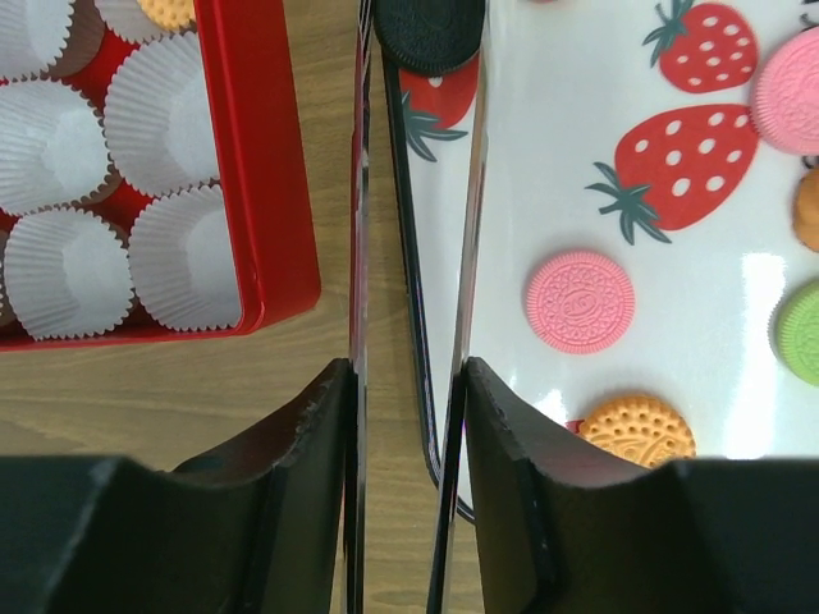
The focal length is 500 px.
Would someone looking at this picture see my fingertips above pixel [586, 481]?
Yes
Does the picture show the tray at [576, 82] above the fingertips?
Yes
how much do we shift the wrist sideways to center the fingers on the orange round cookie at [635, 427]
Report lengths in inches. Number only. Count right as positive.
3.8
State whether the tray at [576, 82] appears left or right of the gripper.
right
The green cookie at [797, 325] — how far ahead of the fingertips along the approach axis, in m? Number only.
0.039
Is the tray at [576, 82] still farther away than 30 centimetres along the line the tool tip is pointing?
No
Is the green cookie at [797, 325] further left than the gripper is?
No
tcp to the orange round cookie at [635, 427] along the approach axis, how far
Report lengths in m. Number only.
0.014
